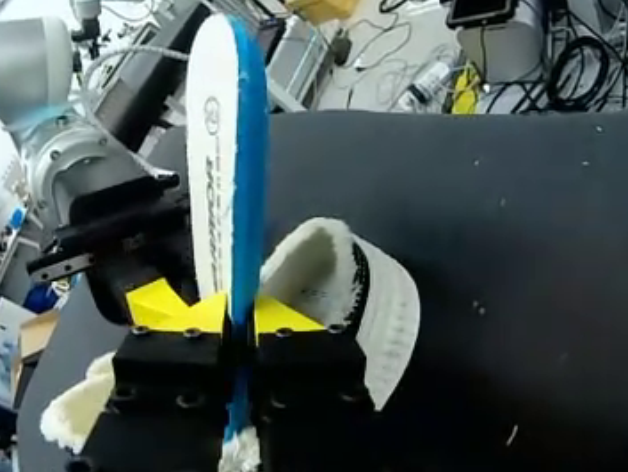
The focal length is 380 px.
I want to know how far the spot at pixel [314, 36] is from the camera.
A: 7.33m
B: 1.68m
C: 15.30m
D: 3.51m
B
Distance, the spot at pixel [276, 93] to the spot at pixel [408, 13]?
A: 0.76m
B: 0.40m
A
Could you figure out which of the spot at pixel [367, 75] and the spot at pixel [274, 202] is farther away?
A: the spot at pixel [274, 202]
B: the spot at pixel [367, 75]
B
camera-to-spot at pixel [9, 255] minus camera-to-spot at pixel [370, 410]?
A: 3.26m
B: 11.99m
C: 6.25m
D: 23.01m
A
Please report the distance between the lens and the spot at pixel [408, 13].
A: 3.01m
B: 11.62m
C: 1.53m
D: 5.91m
C
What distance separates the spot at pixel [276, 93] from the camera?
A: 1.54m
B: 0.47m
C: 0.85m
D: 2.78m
A
